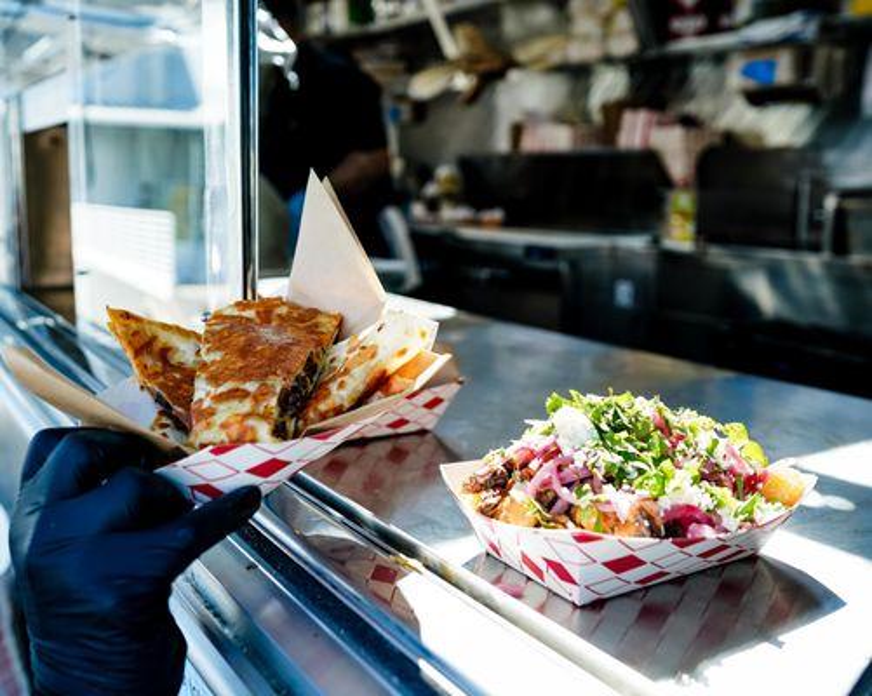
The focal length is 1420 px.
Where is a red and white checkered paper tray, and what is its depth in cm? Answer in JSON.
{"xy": [599, 552], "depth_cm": 71.4}
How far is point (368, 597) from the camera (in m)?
0.753
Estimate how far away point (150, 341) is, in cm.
87.0
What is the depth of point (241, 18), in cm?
96.1
